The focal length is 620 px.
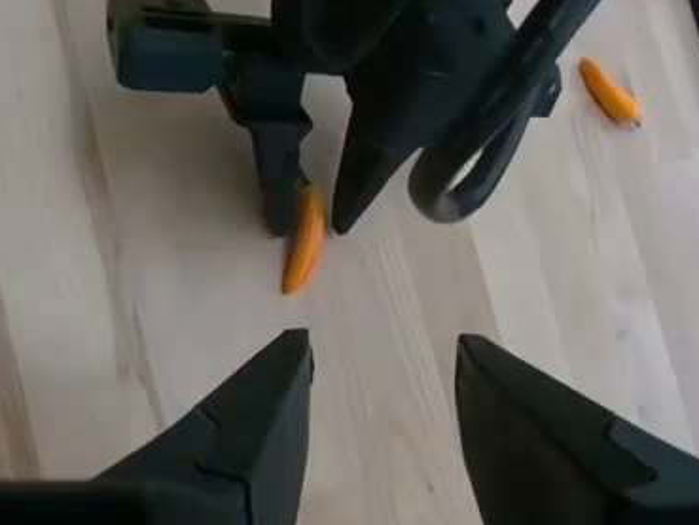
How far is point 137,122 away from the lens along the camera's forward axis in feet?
0.862

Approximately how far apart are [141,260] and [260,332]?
6.1cm

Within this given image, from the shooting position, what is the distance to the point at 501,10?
0.210 meters

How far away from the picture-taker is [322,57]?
0.713ft

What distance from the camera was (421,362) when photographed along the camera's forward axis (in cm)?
31.5

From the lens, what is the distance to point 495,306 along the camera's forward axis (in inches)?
13.65

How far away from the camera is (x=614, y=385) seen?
384mm

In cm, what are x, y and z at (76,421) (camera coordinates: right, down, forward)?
(-10.4, 6.1, 23.2)

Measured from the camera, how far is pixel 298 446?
0.289 ft

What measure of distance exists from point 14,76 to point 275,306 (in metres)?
0.144

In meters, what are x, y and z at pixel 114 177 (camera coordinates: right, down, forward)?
(-0.098, -0.036, 0.254)

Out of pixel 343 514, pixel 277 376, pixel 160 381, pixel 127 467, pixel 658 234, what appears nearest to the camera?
pixel 127 467

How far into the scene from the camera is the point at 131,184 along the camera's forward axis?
25.7cm

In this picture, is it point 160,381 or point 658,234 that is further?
point 658,234

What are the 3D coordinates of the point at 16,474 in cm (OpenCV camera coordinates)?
(-12.0, 7.7, 21.9)

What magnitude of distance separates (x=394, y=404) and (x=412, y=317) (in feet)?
0.147

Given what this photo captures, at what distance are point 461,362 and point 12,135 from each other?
210 millimetres

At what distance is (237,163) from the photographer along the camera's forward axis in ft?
0.929

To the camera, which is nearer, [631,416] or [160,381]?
[160,381]

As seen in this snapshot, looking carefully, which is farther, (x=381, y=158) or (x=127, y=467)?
(x=381, y=158)

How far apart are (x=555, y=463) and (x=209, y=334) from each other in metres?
0.211

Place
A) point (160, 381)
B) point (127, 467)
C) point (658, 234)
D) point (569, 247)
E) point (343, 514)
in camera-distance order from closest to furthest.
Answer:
point (127, 467) < point (160, 381) < point (343, 514) < point (569, 247) < point (658, 234)
